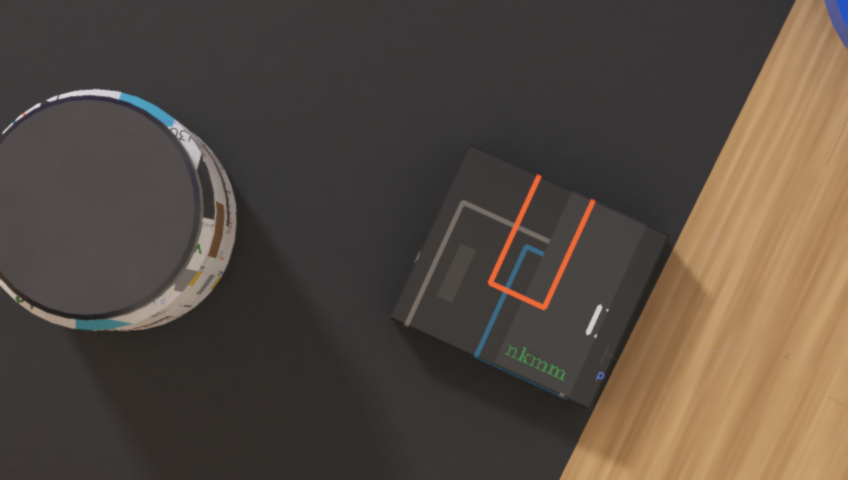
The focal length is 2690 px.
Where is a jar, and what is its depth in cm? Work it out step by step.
Location: (110, 213)
Opposite edges: (118, 92), (118, 330)
Span in pixels = 330 - 92 = 238 px
Actual span ~ 8.7 cm
Distance = focal length * actual span / span in pixels = 2690 * 8.7 / 238 = 98.3 cm
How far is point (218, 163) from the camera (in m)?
1.06
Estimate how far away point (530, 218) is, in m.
1.06
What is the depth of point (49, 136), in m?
0.96
